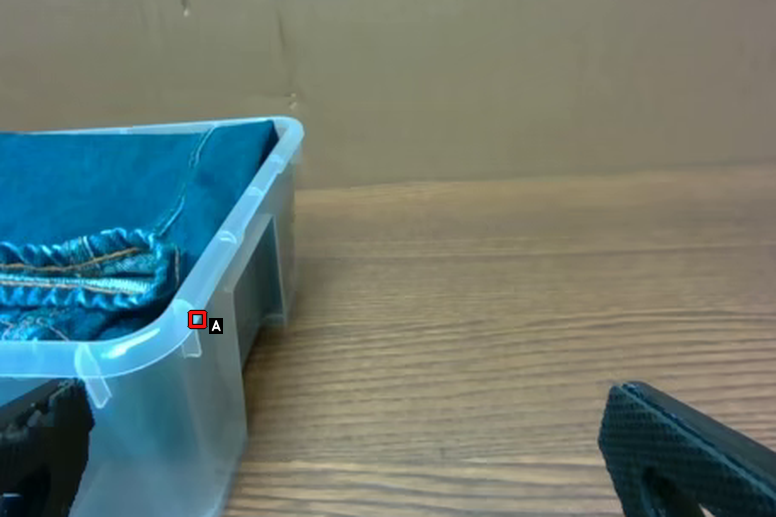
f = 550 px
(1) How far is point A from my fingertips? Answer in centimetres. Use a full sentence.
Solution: The Euclidean distance from the gripper fingertips to point A is 13.5 cm.
